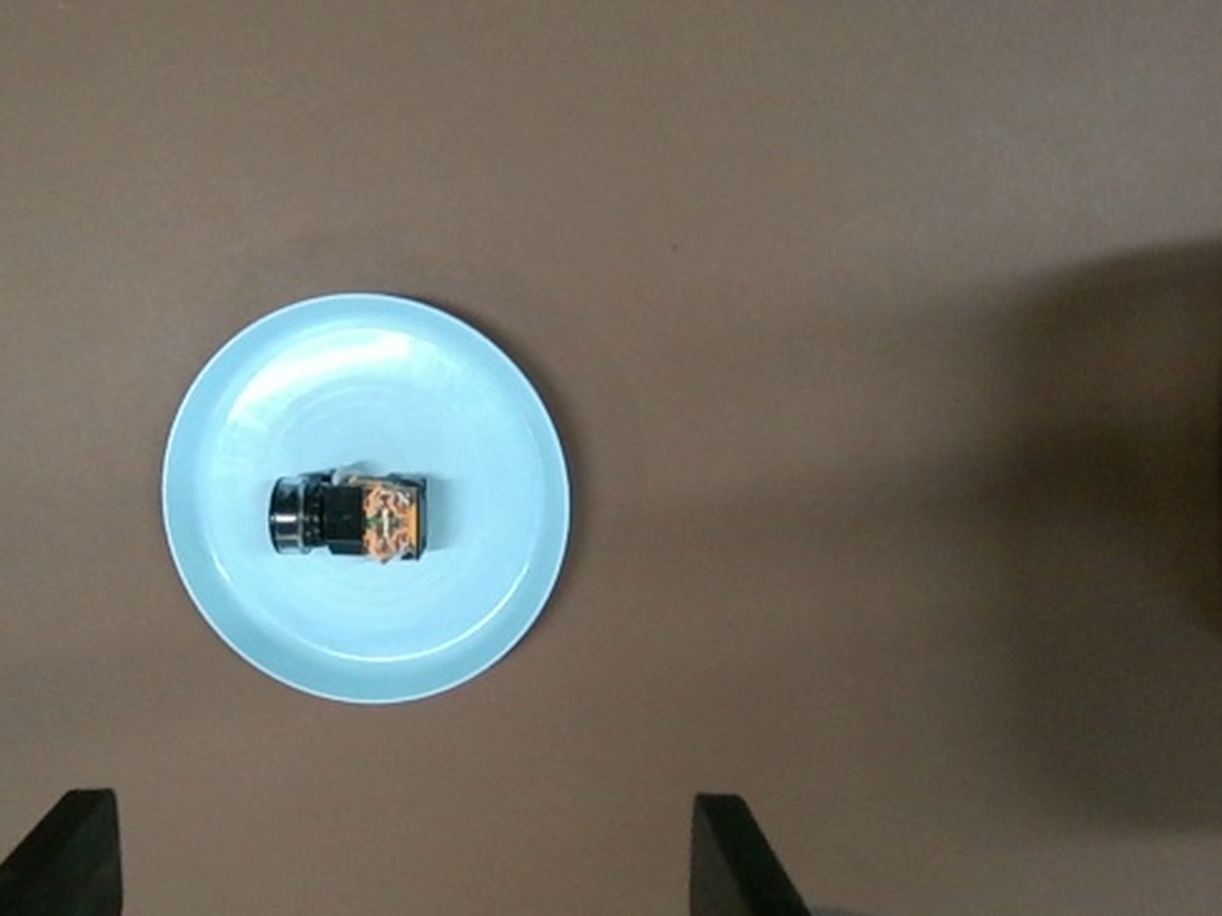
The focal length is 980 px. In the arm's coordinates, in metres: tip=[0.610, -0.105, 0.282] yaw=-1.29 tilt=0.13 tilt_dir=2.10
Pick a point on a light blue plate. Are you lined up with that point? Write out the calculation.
Light blue plate: pixel (485, 410)
Spot straight below the gripper: (521, 544)
Gap right in the picture ≈ -0.015 m
Gap up in the picture ≈ 0.060 m
Picture right, in the arm's axes = (cos(yaw), sin(yaw)) = (cos(-1.29), sin(-1.29)) = (0.277, -0.961)
Picture up, in the arm's axes = (-sin(yaw), cos(yaw)) = (0.961, 0.277)
Move = gap right · picture right + gap up · picture up = -0.015 · (0.277, -0.961) + 0.060 · (0.961, 0.277) = (0.054, 0.031) m
Goal = tip + move = (0.610, -0.105) + (0.054, 0.031) = (0.664, -0.074) m
Length of the move = √(0.054² + 0.031²) = 0.062 m
Lined up (within 0.02 m)? 0.062 ≥ 0.02, so no
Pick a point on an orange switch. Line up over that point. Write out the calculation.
Orange switch: pixel (350, 518)
Spot straight below the gripper: (521, 544)
Gap right in the picture ≈ -0.072 m
Gap up in the picture ≈ 0.016 m
Picture right, in the arm's axes = (cos(yaw), sin(yaw)) = (cos(-1.29), sin(-1.29)) = (0.277, -0.961)
Picture up, in the arm's axes = (-sin(yaw), cos(yaw)) = (0.961, 0.277)
Move = gap right · picture right + gap up · picture up = -0.072 · (0.277, -0.961) + 0.016 · (0.961, 0.277) = (-0.005, 0.074) m
Goal = tip + move = (0.610, -0.105) + (-0.005, 0.074) = (0.605, -0.031) m
Length of the move = √((-0.005)² + 0.074²) = 0.074 m
Lined up already (within 0.02 m)? 0.074 ≥ 0.02, so no
